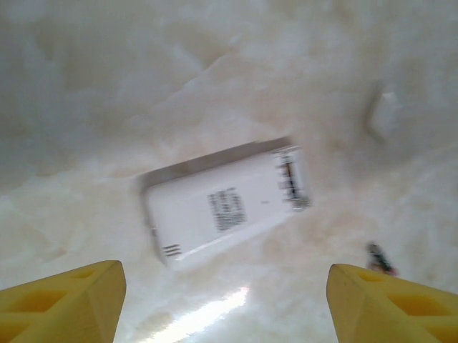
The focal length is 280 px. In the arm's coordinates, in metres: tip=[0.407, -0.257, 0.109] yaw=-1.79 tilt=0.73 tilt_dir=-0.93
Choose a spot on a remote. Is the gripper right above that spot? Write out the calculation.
Remote: pixel (225, 204)
Going straight down, the gripper lands at: (155, 240)
Offset right in the picture ≈ 0.042 m
Offset up in the picture ≈ 0.022 m
Picture right, in the arm's axes = (cos(yaw), sin(yaw)) = (cos(-1.79), sin(-1.79)) = (-0.217, -0.976)
Picture up, in the arm's axes = (-sin(yaw), cos(yaw)) = (0.976, -0.217)
Move = offset right × picture right + offset up × picture up = 0.042 × (-0.217, -0.976) + 0.022 × (0.976, -0.217) = (0.012, -0.046) m
Goal = tip + move = (0.407, -0.257) + (0.012, -0.046) = (0.419, -0.303) m
Distance to move = √(0.012² + (-0.046)²) = 0.048 m
Lined up (within 0.02 m)? 0.048 ≥ 0.02, so no
